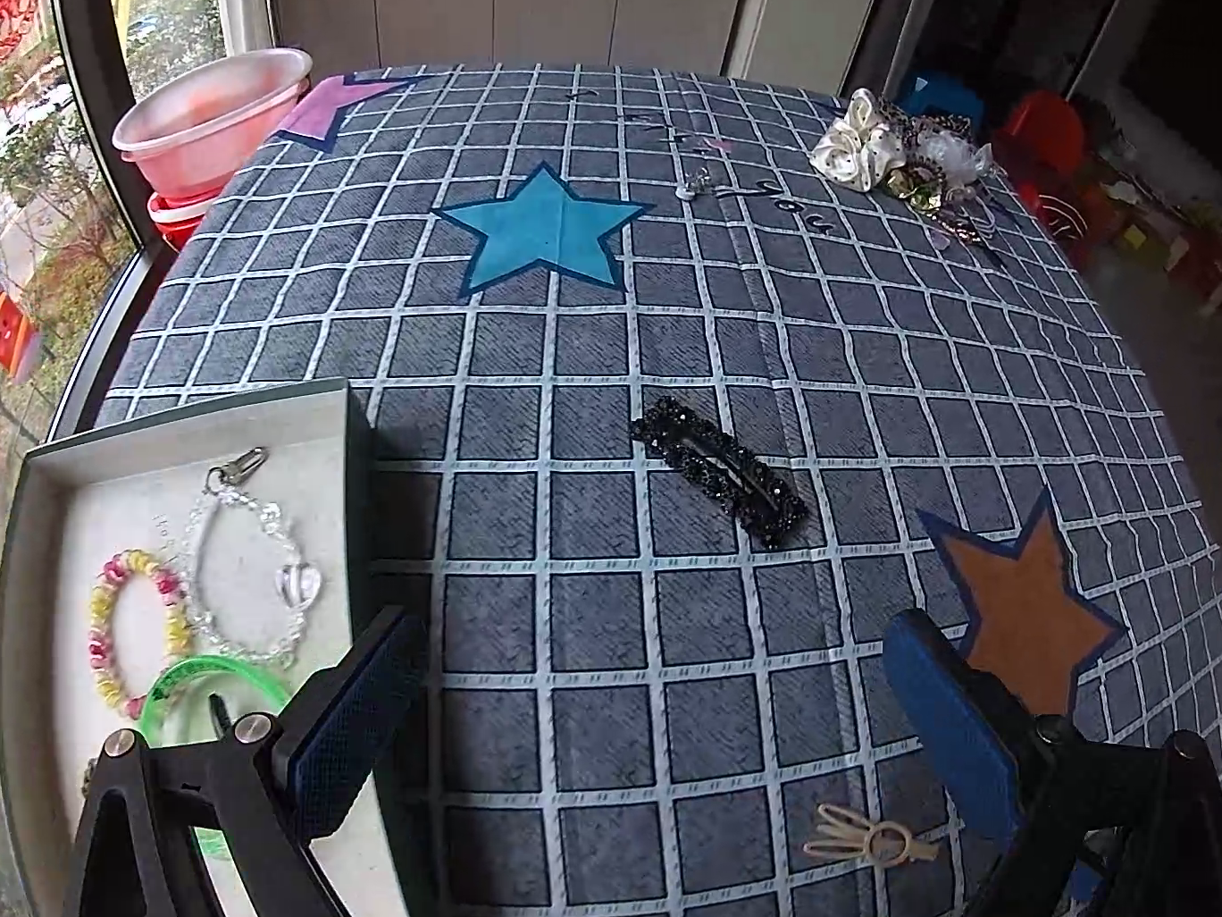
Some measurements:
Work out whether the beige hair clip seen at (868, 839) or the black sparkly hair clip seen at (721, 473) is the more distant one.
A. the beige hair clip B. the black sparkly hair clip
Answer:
B. the black sparkly hair clip
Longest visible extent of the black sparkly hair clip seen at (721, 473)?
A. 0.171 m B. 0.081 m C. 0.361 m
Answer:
B. 0.081 m
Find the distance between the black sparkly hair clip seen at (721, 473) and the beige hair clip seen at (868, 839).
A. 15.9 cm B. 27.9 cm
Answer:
A. 15.9 cm
